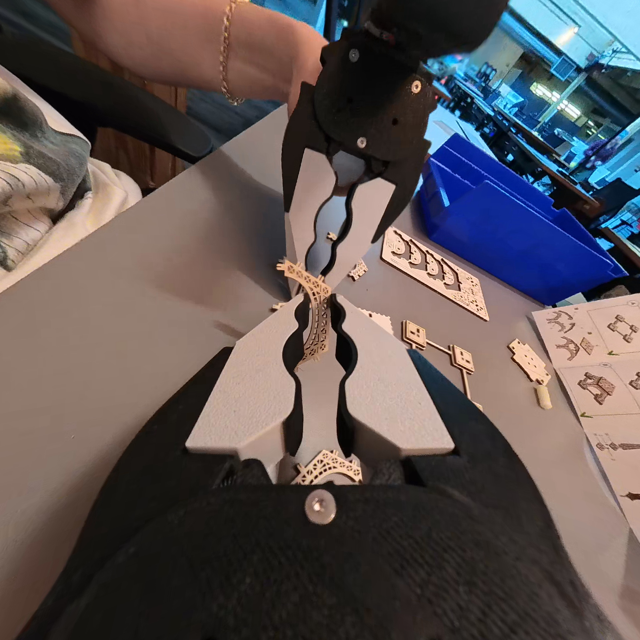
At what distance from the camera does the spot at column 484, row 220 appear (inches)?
15

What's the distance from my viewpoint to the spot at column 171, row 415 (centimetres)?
7

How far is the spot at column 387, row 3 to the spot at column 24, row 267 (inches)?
9

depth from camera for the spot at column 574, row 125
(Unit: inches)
193

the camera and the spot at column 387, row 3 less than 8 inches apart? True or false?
True

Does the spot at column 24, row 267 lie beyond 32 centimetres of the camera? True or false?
False

